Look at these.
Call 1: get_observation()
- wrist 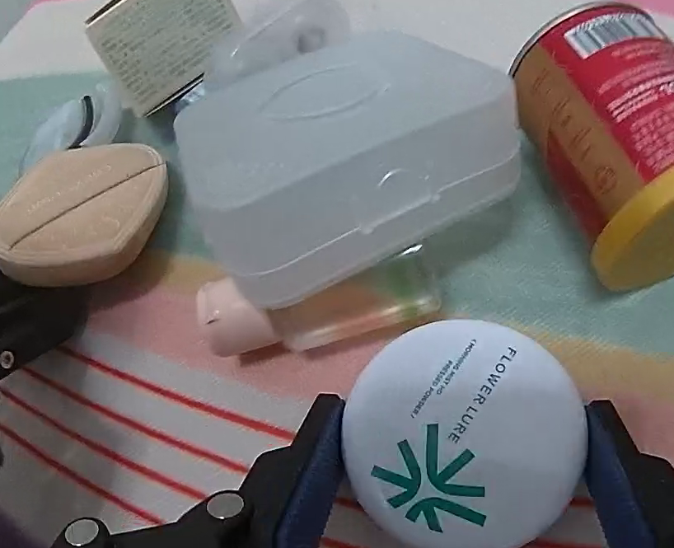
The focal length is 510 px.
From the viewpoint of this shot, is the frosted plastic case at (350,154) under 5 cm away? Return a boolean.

false

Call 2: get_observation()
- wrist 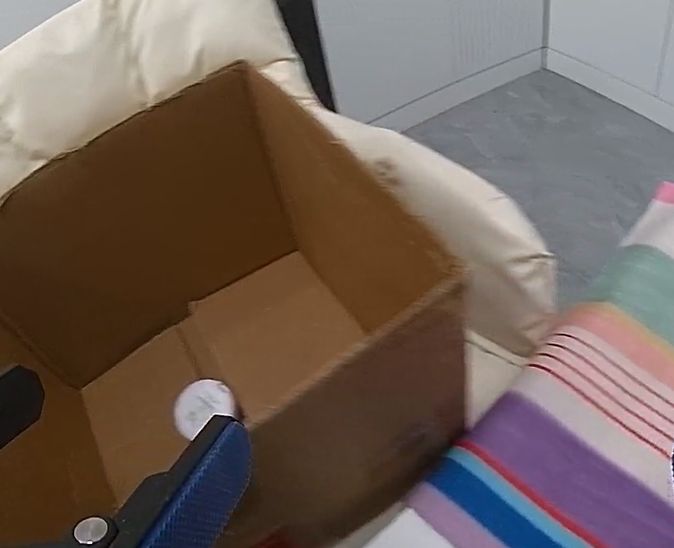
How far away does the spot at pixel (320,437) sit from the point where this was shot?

21.9 cm

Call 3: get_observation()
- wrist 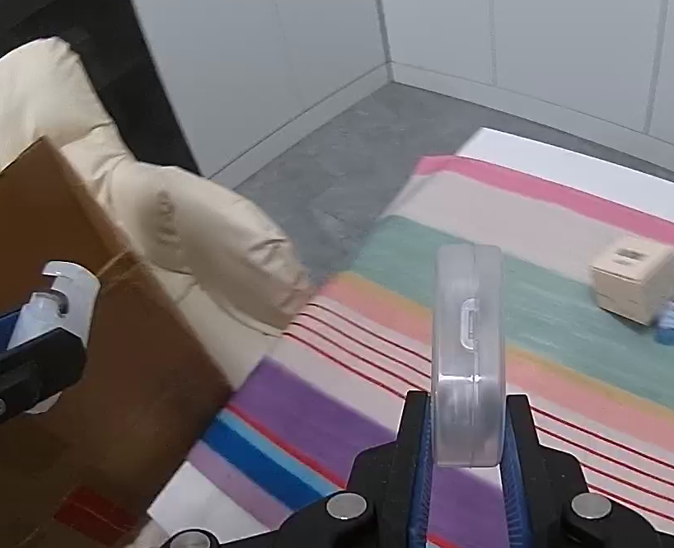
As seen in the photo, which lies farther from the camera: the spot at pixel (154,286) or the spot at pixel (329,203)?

the spot at pixel (329,203)

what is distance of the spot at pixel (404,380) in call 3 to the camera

37.8 cm

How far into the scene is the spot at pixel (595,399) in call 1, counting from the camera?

11.5 cm

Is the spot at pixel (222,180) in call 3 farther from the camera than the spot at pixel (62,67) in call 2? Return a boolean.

true

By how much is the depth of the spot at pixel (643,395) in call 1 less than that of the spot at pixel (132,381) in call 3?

22.6 cm

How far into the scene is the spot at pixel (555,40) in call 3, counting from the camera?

109.2 cm

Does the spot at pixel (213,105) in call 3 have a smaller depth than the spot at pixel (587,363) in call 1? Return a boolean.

false

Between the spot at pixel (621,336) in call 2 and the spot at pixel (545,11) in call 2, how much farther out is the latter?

97.4 cm

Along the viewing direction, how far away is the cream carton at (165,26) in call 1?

15.8 cm

